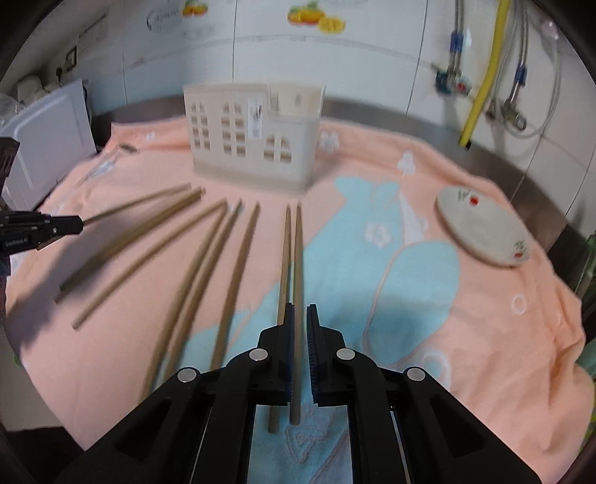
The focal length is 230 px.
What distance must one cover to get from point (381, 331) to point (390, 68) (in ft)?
1.319

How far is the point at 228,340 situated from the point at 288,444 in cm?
9.1

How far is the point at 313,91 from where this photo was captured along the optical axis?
23.8 centimetres

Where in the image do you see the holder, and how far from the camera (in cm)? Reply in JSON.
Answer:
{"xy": [253, 136], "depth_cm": 25.1}

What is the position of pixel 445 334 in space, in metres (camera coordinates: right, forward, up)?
(0.137, 0.171, -0.076)

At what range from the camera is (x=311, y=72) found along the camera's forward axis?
311mm

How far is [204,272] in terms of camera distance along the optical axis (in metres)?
0.201

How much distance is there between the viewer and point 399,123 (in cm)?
32.3

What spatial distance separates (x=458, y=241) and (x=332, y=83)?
1.089 feet

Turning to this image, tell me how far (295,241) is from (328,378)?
0.600ft

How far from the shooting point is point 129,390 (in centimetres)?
11.8

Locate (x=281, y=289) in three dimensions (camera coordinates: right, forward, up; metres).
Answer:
(-0.014, 0.199, -0.031)

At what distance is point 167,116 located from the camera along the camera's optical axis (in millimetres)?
383

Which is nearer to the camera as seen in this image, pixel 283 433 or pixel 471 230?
pixel 283 433

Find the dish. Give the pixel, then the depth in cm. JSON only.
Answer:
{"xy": [484, 233], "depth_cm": 27.3}

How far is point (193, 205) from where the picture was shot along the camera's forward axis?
0.894ft

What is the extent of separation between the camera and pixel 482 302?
19.4 cm

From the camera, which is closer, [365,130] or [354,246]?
[354,246]

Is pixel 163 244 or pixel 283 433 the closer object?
pixel 283 433
